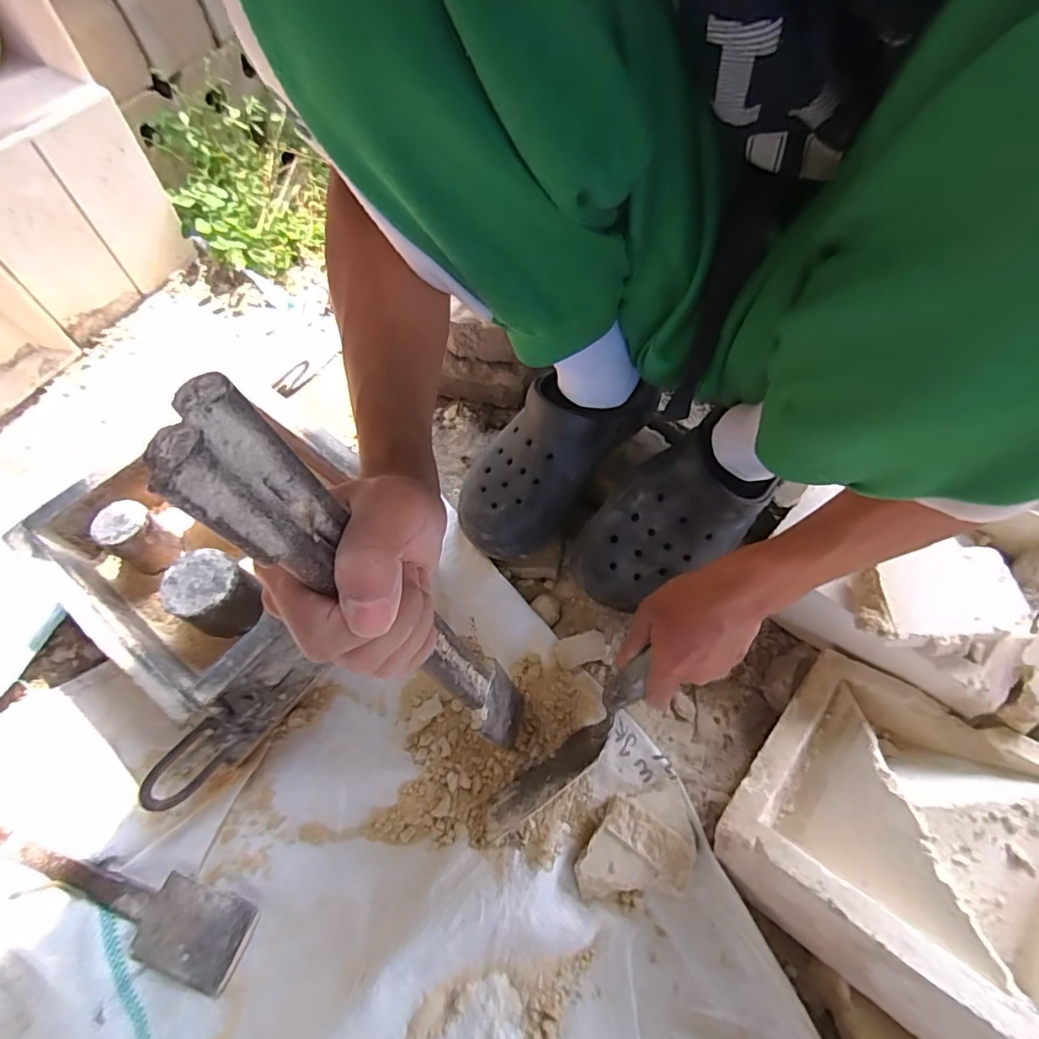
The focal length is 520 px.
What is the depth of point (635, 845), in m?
0.404
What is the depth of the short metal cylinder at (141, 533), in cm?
45.8
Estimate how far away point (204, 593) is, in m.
0.408
